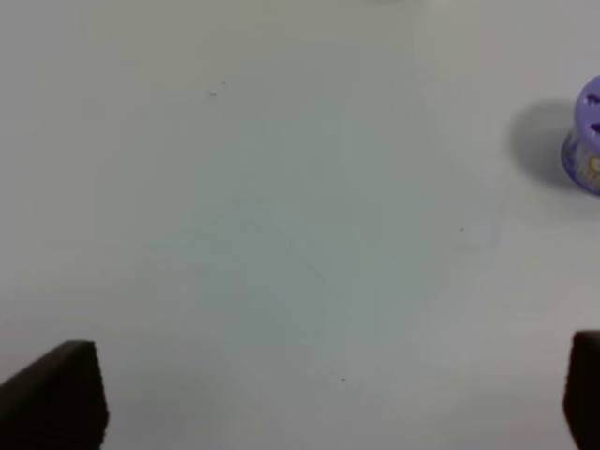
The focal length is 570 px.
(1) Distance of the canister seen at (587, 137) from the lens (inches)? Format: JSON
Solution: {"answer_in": 14.2}
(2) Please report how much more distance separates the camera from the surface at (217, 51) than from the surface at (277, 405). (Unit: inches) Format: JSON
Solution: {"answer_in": 5.9}
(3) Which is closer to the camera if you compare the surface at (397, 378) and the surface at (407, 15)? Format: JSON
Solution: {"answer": "surface at (397, 378)"}
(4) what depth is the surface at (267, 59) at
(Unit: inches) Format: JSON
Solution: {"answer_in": 18.7}
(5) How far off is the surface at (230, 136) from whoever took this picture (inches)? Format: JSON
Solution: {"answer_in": 17.3}
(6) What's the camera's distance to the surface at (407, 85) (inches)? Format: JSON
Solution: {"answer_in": 17.5}
